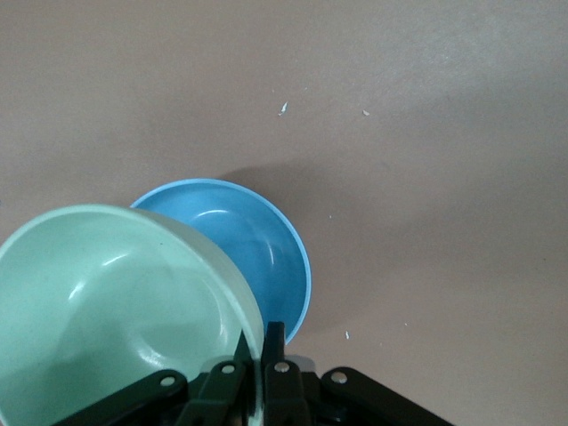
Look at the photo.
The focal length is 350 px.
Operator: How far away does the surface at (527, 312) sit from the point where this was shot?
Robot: The surface at (527, 312) appears at a camera distance of 26.5cm.
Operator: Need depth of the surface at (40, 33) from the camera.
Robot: The distance from the camera to the surface at (40, 33) comes out to 24.2cm.
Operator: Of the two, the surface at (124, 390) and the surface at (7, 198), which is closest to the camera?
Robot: Between the surface at (124, 390) and the surface at (7, 198), the one closer to the camera is the surface at (124, 390).
